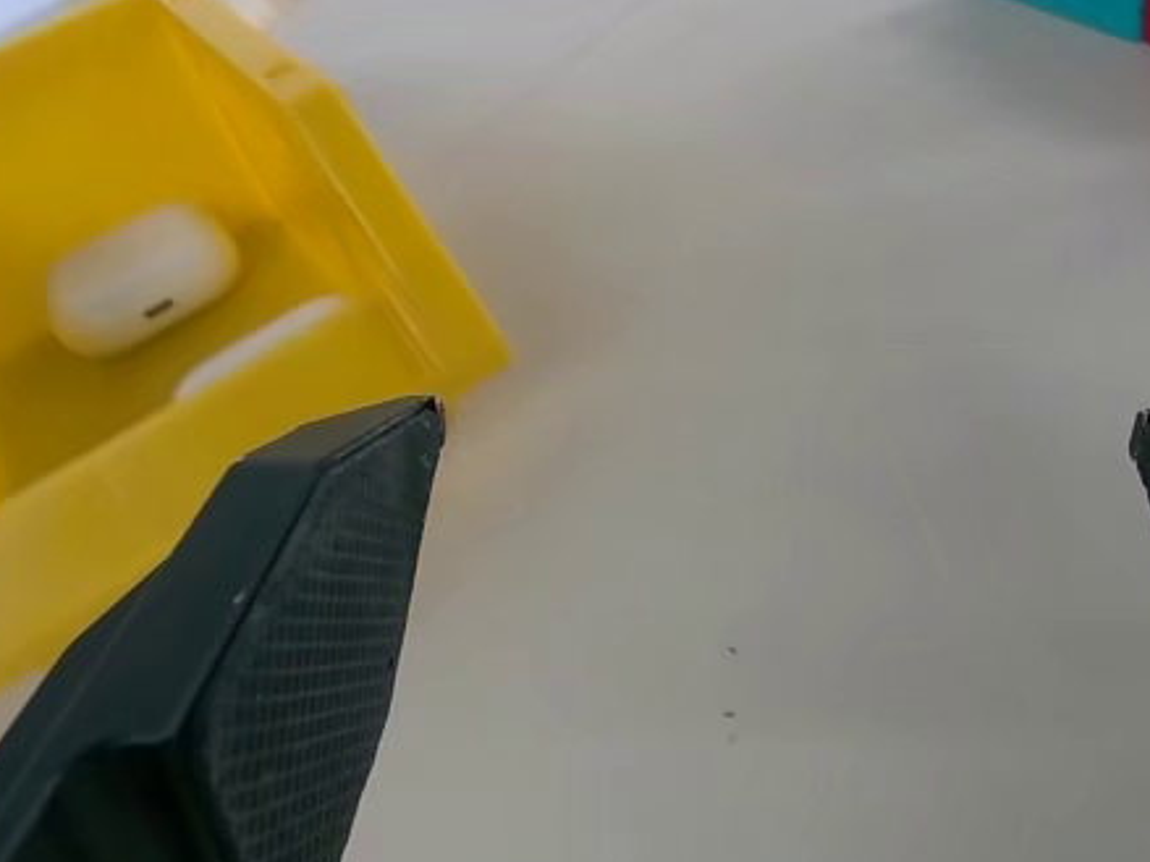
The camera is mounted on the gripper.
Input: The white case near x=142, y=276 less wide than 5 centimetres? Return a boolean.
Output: true
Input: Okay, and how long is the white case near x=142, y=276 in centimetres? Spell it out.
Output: five centimetres
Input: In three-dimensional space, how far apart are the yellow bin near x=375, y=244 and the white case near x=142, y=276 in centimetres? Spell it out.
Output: ten centimetres
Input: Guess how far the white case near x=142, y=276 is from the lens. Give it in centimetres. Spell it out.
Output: twenty-nine centimetres
